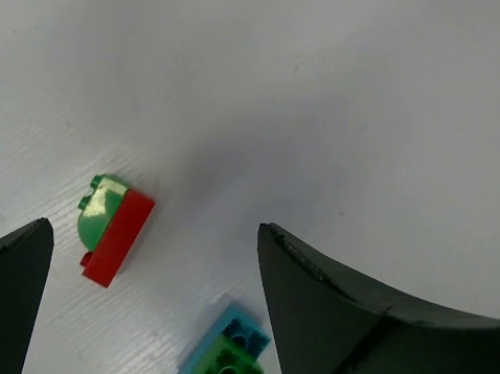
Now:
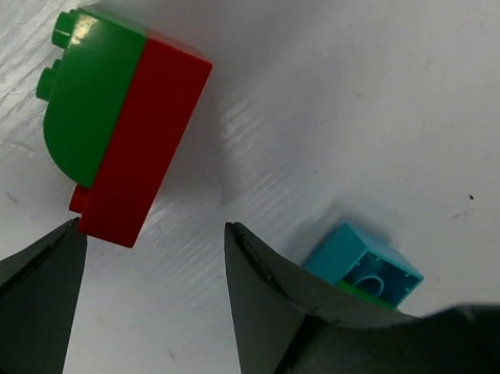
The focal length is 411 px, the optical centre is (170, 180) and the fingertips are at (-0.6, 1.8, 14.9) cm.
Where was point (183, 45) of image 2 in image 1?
[145, 193]
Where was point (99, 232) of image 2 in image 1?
[92, 276]
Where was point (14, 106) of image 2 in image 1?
[62, 215]
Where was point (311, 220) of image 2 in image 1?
[211, 303]
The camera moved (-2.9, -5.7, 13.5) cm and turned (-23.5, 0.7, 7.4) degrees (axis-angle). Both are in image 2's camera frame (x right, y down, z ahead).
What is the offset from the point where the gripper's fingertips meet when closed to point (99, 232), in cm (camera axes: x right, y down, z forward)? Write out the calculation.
Same point in image 1: (92, 276)
Lens distortion: small
Without the rotation = (92, 276) rotated by (23.5, -0.7, -7.4) degrees = (90, 115)
Shift in y = 115 − 232 = -117 px
Pixels from centre = 115 − 180 = -65 px
Depth = (focal length × move down − pixels from centre × move ahead) / shift = (411 × (-5.7) − (-65) × 13.5) / (-117) = (-2342.7 − (-877.5)) / (-117) = -1465.2 / (-117) = 12.5 cm
Right of the camera = (x − centre x) × depth / focal length = (99 − 170) × 12.5 / 411 = -2.2 cm
Down from the camera = (y − centre y) × depth / focal length = (232 − 180) × 12.5 / 411 = 1.6 cm
From the fingertips = (right, down, depth) − fingertips = (-2.2, 1.6, 12.5) − (-0.6, 1.8, 14.9) = (-1.6, -0.2, -2.4) cm
Between the fingers? no
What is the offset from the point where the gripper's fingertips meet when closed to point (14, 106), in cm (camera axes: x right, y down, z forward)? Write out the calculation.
Same point in image 1: (62, 215)
Lens distortion: small
Without the rotation = (62, 215) rotated by (23.5, -0.7, -7.4) degrees = (46, 57)
Shift in y = 57 − 106 = -49 px
Pixels from centre = 57 − 180 = -123 px
Depth = (focal length × move down − pixels from centre × move ahead) / shift = (411 × (-5.7) − (-123) × 13.5) / (-49) = (-2342.7 − (-1660.5)) / (-49) = -682.2 / (-49) = 13.9 cm
Right of the camera = (x − centre x) × depth / focal length = (14 − 170) × 13.9 / 411 = -5.3 cm
Down from the camera = (y − centre y) × depth / focal length = (106 − 180) × 13.9 / 411 = -2.5 cm
From the fingertips = (right, down, depth) − fingertips = (-5.3, -2.5, 13.9) − (-0.6, 1.8, 14.9) = (-4.7, -4.3, -1.0) cm
Between the fingers? no
